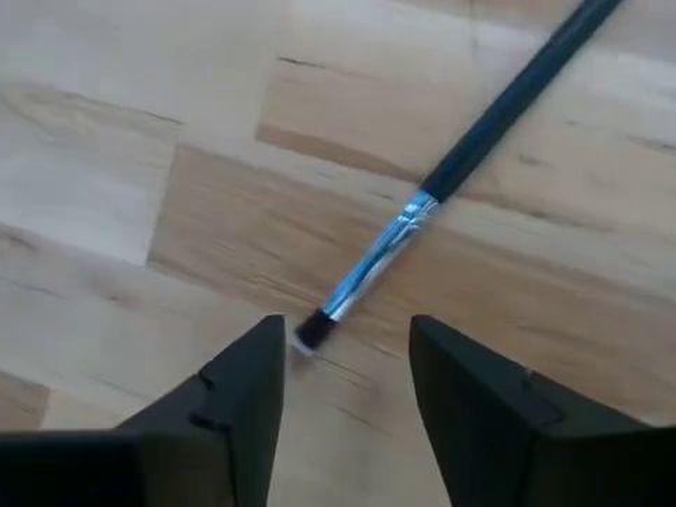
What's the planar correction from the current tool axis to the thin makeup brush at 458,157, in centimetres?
2.8 cm to the right, 3.8 cm up
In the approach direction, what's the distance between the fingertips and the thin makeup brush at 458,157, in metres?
0.024 m
